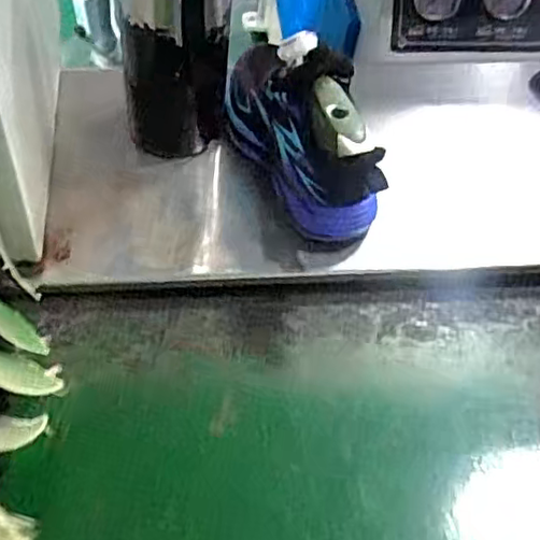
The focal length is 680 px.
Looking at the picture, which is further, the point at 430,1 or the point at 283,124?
the point at 430,1

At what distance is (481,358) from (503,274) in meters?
0.073

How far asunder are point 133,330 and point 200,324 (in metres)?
0.049

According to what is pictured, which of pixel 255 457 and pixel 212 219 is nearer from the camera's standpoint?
pixel 255 457

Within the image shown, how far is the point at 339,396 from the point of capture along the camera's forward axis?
482mm

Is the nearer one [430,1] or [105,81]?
[105,81]

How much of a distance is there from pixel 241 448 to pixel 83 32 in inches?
48.95

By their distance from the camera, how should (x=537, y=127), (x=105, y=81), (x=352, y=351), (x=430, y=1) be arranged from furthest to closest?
(x=430, y=1) → (x=537, y=127) → (x=105, y=81) → (x=352, y=351)

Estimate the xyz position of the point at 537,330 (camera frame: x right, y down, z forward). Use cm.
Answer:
(19.6, 4.3, 53.9)

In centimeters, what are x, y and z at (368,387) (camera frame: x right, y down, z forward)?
(6.6, 8.0, 49.1)

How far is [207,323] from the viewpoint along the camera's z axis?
0.504 m

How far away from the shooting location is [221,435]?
461mm

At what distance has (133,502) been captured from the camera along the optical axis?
447 mm

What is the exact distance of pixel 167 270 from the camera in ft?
1.657

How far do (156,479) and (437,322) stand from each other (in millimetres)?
233

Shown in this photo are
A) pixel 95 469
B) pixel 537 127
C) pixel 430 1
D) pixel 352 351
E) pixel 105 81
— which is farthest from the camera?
pixel 430 1

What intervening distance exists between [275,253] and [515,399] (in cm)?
19.4

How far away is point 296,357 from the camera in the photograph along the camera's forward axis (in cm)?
49.9

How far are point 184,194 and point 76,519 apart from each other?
24.7 cm

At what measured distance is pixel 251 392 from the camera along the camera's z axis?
1.565 ft

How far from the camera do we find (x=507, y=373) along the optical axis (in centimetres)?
51.7

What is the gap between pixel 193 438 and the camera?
18.09 inches

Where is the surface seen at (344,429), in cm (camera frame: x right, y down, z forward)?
(4.7, 10.3, 46.9)
